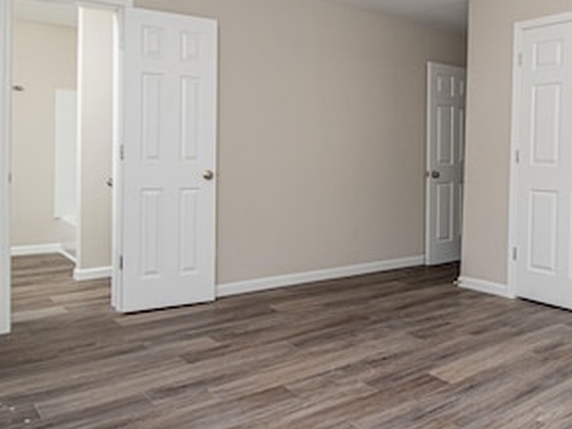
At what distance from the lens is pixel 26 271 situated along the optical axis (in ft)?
19.6

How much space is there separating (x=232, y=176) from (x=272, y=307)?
3.67 feet

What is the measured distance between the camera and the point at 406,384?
2744 mm

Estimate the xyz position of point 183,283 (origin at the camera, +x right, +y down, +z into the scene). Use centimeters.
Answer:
(-71, 50, 445)

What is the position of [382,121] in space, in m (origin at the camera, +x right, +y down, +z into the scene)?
(0.99, -0.93, 5.28)

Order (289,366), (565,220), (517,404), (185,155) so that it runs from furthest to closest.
1. (185,155)
2. (565,220)
3. (289,366)
4. (517,404)

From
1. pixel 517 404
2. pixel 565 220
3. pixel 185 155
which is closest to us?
pixel 517 404

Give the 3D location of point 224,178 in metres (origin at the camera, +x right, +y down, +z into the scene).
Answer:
(-0.45, -0.31, 4.61)

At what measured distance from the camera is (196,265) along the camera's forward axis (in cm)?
450

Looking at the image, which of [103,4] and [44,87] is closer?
[103,4]

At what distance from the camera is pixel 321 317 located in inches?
156

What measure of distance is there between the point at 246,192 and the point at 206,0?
5.12ft

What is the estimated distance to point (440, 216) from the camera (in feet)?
18.8

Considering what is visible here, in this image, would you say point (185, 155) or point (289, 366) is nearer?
point (289, 366)

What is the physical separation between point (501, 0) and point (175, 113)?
108 inches

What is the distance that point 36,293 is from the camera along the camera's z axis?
5054 mm

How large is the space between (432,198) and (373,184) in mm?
799

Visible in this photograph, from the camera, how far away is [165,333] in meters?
3.82

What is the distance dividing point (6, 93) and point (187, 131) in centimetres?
112

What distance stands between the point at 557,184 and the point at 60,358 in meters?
3.40

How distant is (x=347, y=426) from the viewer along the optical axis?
2402 mm

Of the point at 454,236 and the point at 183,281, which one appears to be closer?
the point at 183,281

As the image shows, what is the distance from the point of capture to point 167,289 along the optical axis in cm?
440
